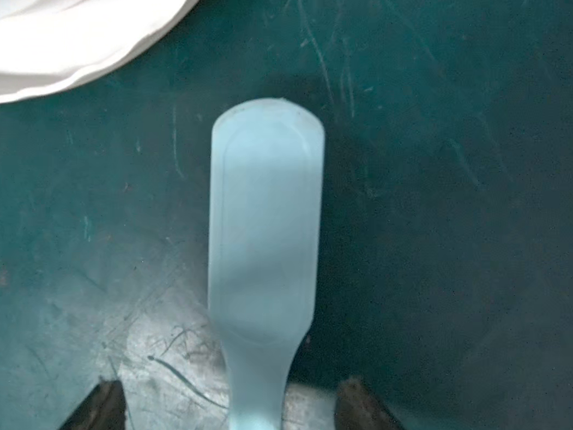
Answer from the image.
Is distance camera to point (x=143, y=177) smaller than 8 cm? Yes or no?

No

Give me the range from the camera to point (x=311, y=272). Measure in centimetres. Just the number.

12.2

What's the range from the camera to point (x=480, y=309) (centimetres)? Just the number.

13.9

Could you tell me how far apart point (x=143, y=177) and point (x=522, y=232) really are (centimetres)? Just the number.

13.3

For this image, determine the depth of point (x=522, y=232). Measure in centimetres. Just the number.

13.9

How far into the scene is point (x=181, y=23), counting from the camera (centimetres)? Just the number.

13.5

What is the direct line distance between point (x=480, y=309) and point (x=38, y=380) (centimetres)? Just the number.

16.8

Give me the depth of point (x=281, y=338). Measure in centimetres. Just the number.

12.5

